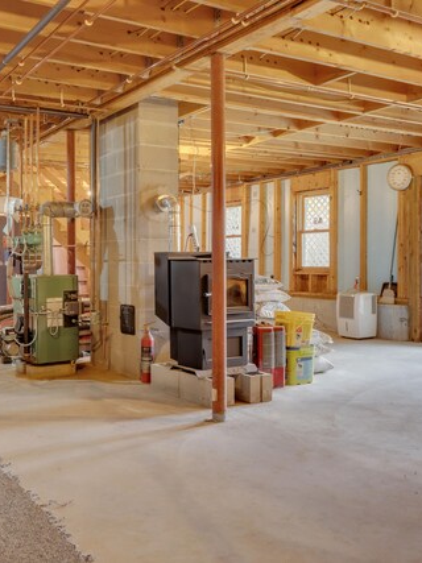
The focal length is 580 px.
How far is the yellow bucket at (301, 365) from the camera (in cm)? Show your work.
Opposite edges: (300, 347), (300, 385)
Real size ≈ 34.4 cm
Size in the image = 385 - 347 = 38 px
Distance from the camera = focal length · real size / size in the image = 580 · 34.4 / 38 = 525.1 cm
